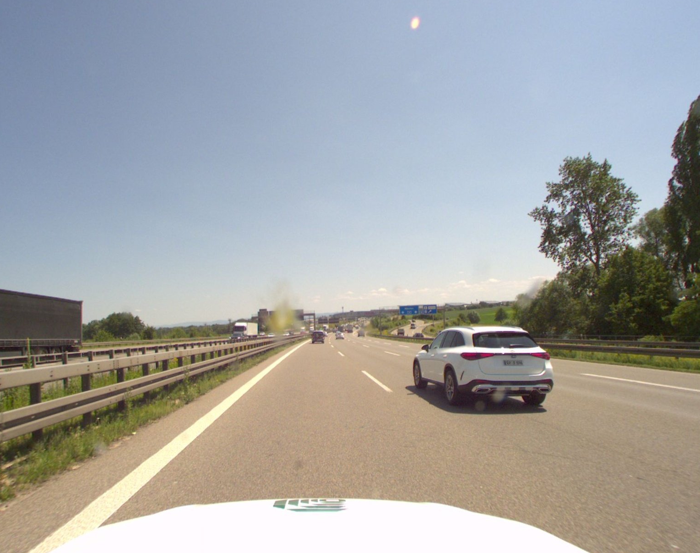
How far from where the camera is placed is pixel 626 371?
18.0 metres

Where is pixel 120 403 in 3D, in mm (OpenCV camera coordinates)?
(-4477, 2436, 7969)

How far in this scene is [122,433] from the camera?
605 centimetres

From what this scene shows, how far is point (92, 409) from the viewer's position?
6023 mm

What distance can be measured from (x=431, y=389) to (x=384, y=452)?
536cm

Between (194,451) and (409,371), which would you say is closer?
(194,451)

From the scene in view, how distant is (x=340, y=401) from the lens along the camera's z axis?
9.68 metres

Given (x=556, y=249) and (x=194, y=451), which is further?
(x=556, y=249)

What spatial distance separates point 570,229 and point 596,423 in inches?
2633

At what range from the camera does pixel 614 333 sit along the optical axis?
57.5 m

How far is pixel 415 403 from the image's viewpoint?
9501 millimetres

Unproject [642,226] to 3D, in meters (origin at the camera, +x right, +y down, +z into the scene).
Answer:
(45.22, -7.06, 76.56)

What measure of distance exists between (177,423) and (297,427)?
211 cm

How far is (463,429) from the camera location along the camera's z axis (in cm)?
691

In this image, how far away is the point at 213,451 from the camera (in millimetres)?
5387

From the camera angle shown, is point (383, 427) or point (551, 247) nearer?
point (383, 427)

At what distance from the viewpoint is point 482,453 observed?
18.0ft

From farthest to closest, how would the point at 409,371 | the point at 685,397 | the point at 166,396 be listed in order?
the point at 409,371, the point at 685,397, the point at 166,396

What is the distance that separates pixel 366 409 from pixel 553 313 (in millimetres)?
72066

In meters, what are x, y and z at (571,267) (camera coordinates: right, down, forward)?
(31.72, -0.82, 69.12)

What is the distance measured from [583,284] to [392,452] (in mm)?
71472

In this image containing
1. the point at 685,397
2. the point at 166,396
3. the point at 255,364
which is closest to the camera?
the point at 166,396

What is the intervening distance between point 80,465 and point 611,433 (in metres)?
7.28
